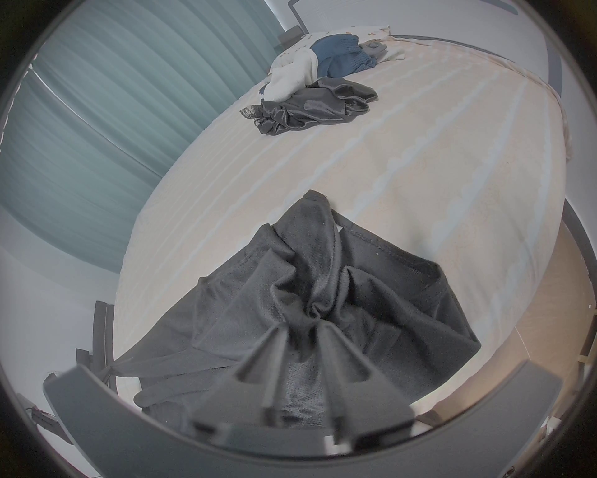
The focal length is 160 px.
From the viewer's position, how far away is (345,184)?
6.67 inches

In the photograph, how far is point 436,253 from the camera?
102mm

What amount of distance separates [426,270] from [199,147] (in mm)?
905

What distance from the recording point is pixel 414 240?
0.378 ft

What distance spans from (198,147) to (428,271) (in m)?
0.963

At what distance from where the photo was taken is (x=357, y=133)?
0.194m

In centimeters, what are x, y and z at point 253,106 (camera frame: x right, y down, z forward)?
(-9.5, -28.5, 27.8)

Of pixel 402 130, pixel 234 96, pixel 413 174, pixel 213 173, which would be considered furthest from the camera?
pixel 234 96

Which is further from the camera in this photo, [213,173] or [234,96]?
[234,96]

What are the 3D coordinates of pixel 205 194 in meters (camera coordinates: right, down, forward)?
(-0.216, -0.104, 0.336)

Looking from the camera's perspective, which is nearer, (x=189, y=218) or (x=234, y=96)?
(x=189, y=218)

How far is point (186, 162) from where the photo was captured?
65.4cm

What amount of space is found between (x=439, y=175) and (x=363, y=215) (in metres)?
0.091

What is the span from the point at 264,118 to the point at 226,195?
18.6 cm

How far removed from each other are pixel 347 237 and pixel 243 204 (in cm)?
17.1

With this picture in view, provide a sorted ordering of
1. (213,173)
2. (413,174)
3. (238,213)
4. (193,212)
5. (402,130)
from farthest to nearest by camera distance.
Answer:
(213,173) > (193,212) > (238,213) > (402,130) > (413,174)

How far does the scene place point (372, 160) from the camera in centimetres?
16.6

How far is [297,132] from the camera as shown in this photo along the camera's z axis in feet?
0.860

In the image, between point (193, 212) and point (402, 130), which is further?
point (193, 212)

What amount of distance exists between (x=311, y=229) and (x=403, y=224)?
0.288 feet

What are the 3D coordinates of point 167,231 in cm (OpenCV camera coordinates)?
(-37.9, -2.2, 38.7)

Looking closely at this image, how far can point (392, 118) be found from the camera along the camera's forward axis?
0.577 ft

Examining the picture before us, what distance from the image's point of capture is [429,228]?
0.366 ft
